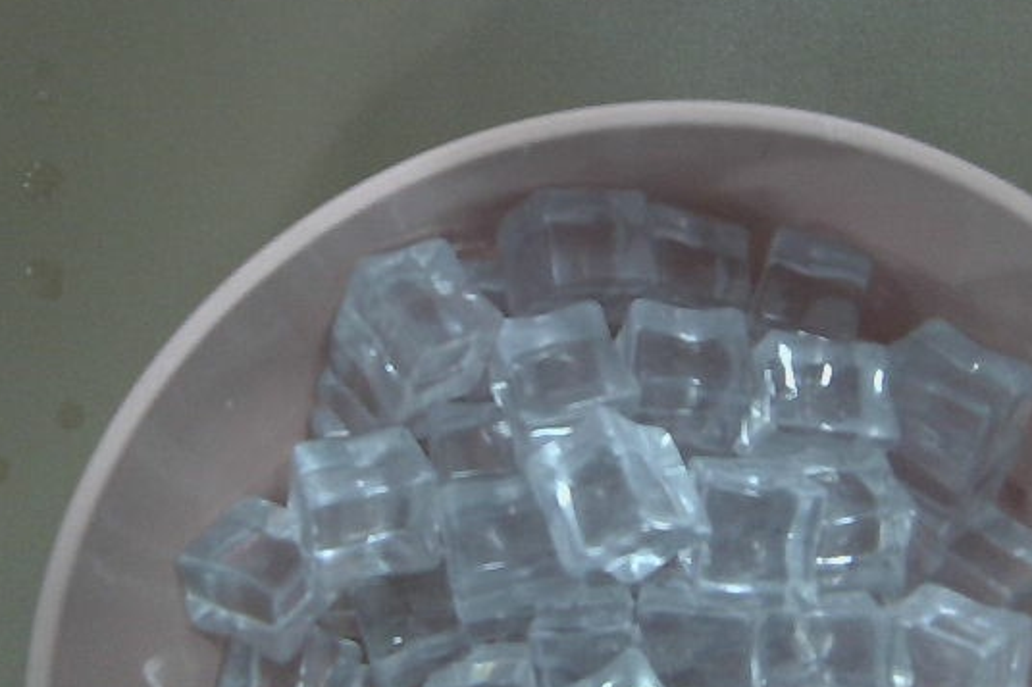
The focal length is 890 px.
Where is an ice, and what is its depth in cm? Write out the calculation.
Position in the image: (611, 482)
Opposite edges: (579, 420), (650, 572)
Span in the image = sqrt((650 - 579)^2 + (572 - 420)^2) = 168 px
True span: about 3.1 cm
Depth = focal length * true span / span in the image = 890 * 3.1 / 168 = 16.4 cm
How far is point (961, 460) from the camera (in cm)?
17.3
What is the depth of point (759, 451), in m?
0.169
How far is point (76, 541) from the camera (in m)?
0.132
